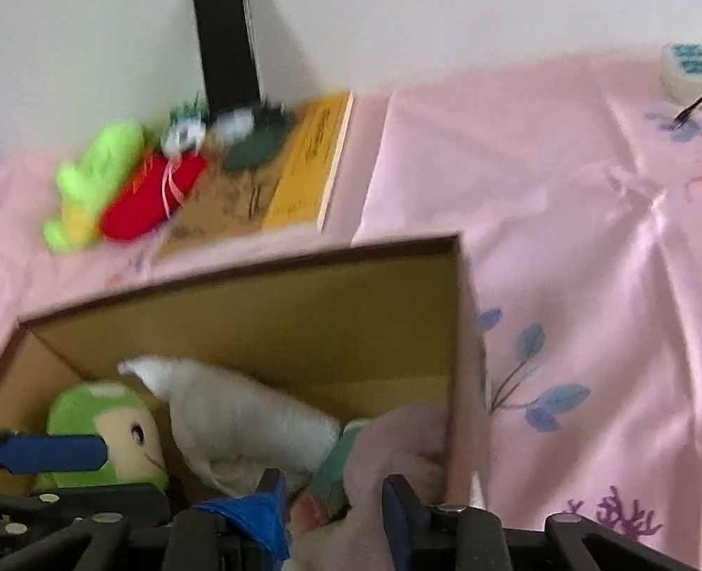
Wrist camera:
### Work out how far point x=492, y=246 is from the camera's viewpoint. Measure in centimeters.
37.3 centimeters

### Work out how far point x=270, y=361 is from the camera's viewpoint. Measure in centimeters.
33.6 centimeters

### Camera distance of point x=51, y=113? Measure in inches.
25.9 inches

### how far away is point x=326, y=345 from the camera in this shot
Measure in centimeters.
31.8 centimeters

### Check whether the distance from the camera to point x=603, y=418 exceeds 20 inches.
No

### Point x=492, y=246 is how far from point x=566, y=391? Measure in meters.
0.132 meters

